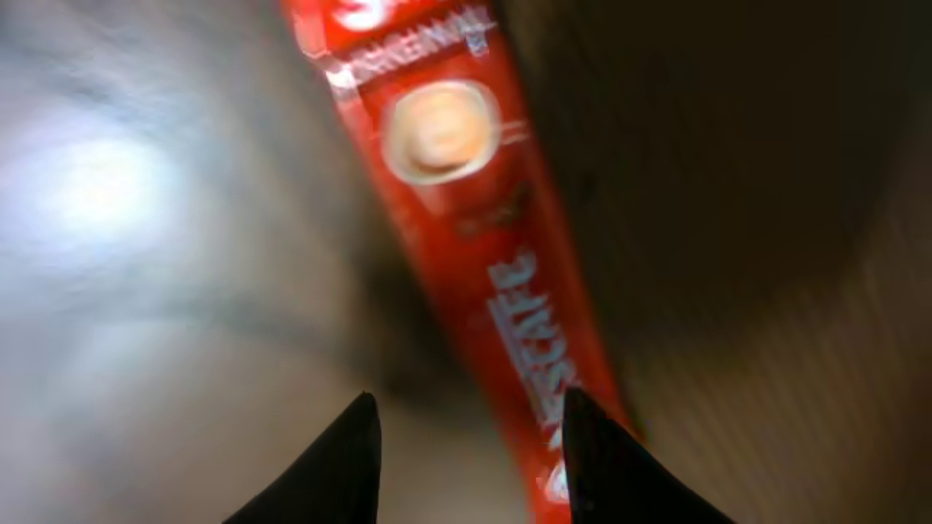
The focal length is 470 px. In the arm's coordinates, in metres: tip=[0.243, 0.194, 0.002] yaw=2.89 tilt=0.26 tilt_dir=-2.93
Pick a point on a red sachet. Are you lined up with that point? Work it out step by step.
Red sachet: at (466, 219)
Going straight down, the gripper lands at: (445, 389)
Gap right in the image ≈ 0.001 m
Gap up in the image ≈ 0.043 m
Image right, in the arm's axes = (cos(yaw), sin(yaw)) = (cos(2.89), sin(2.89)) = (-0.969, 0.249)
Image up, in the arm's axes = (-sin(yaw), cos(yaw)) = (-0.249, -0.969)
Move = gap right × image right + gap up × image up = 0.001 × (-0.969, 0.249) + 0.043 × (-0.249, -0.969) = (-0.012, -0.041) m
Target = tip + move = (0.243, 0.194) + (-0.012, -0.041) = (0.231, 0.153) m
Distance to move = √((-0.012)² + (-0.041)²) = 0.043 m
Lined up (within 0.02 m)? 0.043 ≥ 0.02, so no
